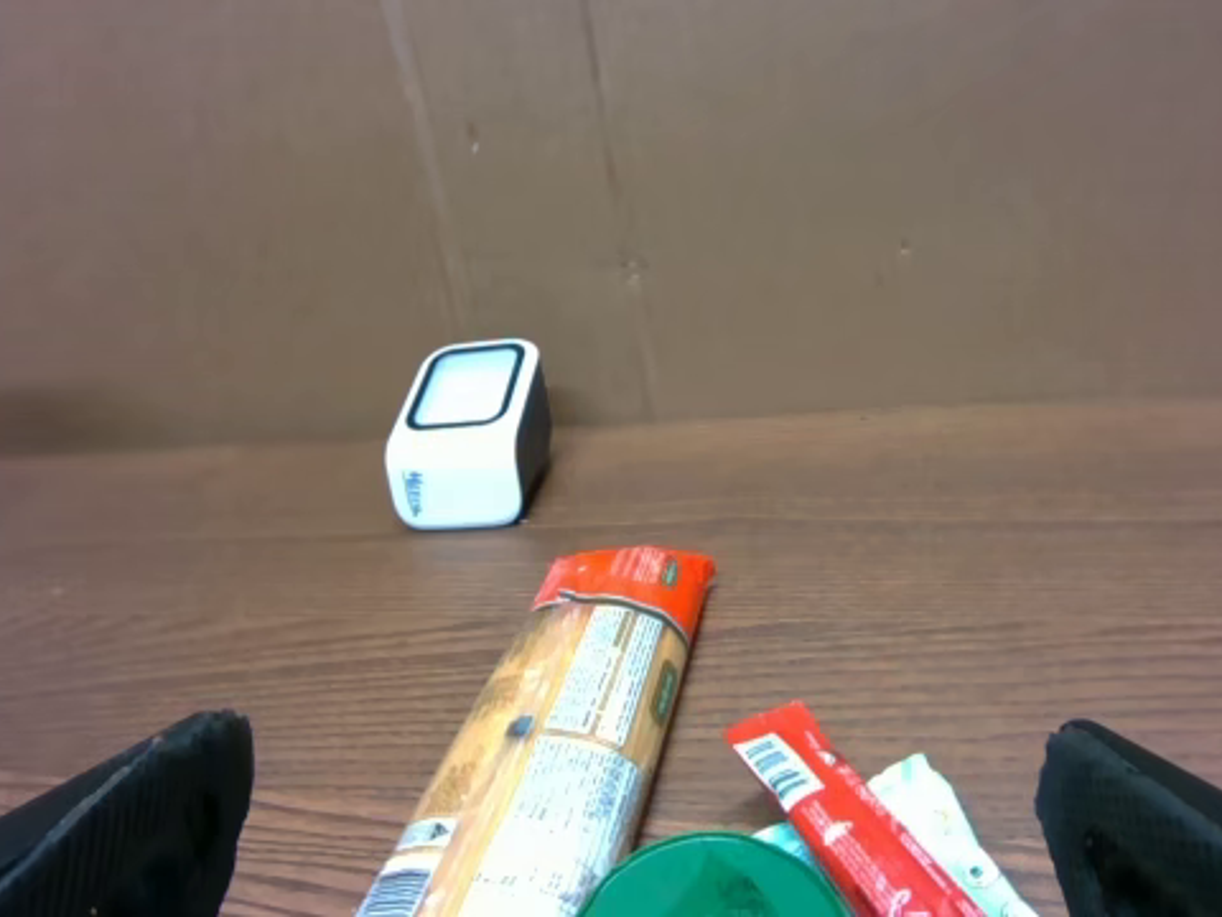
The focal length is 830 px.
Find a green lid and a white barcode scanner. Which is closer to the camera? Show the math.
Green lid: pixel (711, 874), depth ≈ 19.3 cm
White barcode scanner: pixel (467, 447), depth ≈ 51.8 cm
Comparison: 19.3 < 51.8
Answer: green lid
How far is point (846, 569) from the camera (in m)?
0.44
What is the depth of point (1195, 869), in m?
0.07
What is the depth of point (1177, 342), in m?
0.55
